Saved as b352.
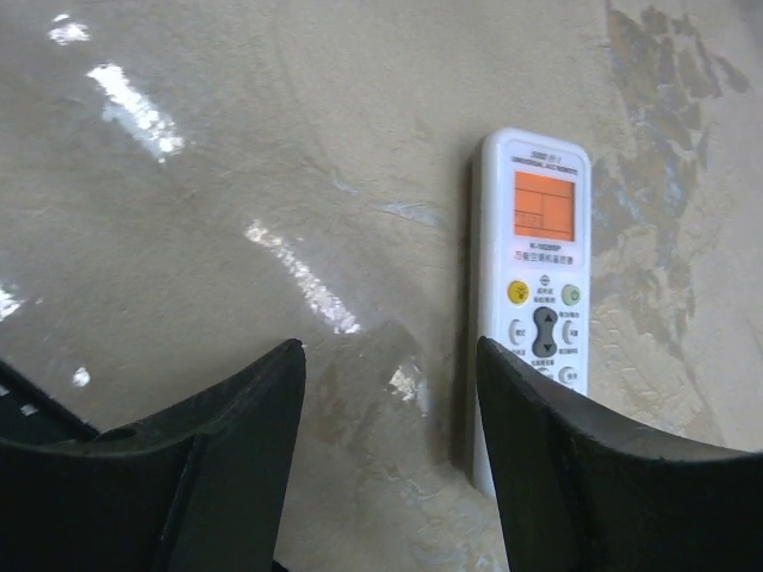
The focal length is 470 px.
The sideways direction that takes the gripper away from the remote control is left.
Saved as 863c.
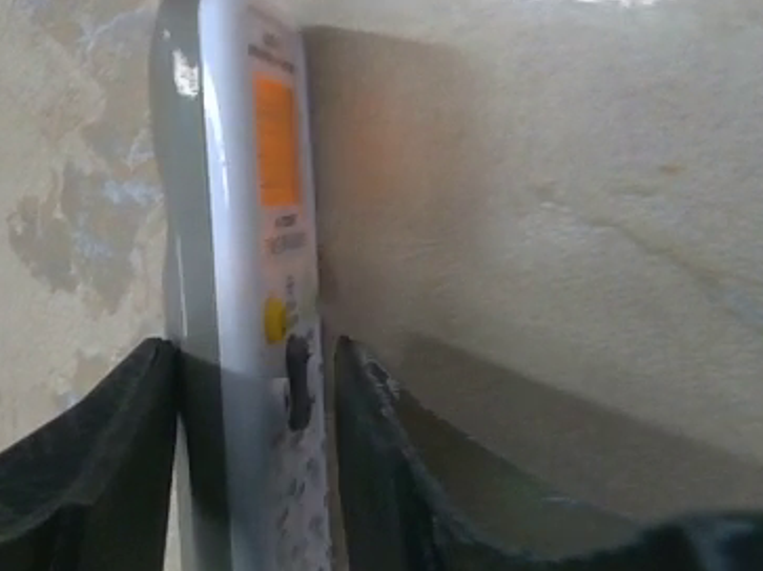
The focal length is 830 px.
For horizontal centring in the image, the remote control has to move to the right.
